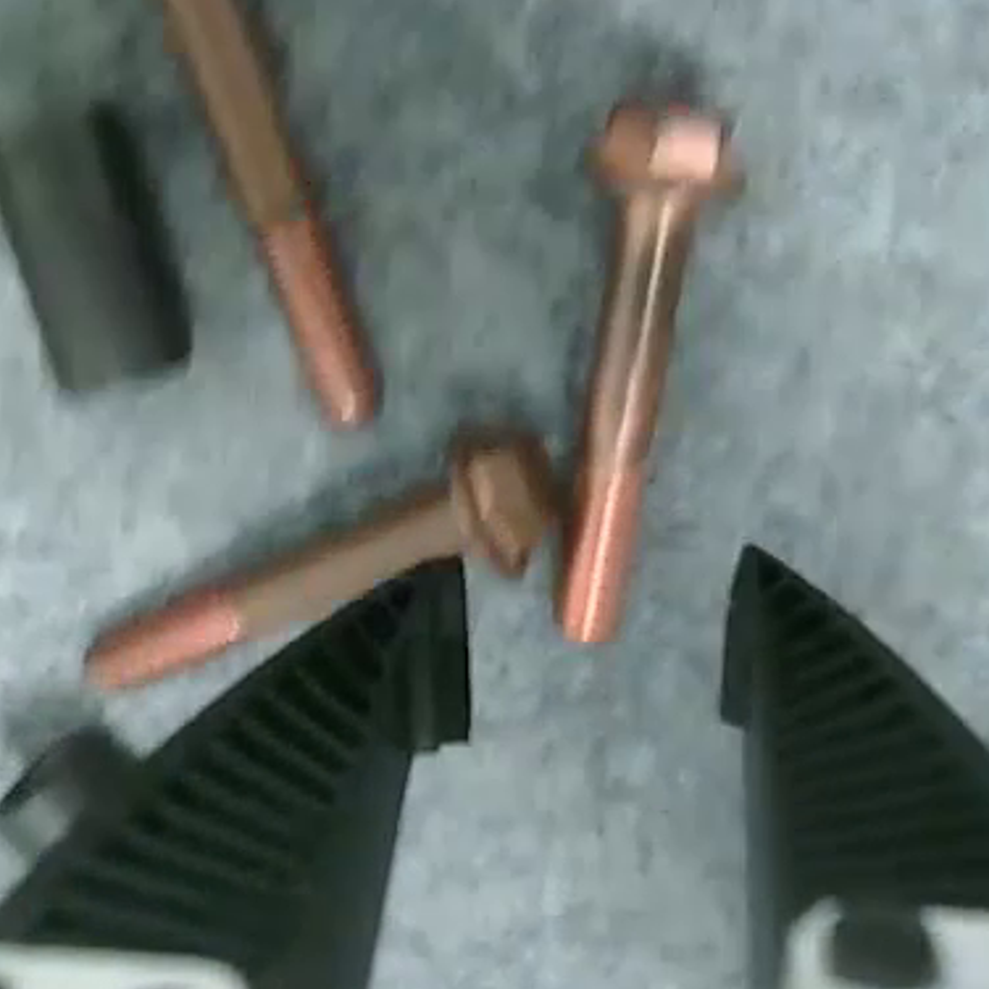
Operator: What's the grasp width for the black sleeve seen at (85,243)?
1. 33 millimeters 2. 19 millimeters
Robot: 2.
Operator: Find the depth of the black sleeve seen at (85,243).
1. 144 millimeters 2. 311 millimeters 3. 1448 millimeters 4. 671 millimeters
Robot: 1.
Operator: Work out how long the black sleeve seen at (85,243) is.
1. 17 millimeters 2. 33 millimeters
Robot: 2.
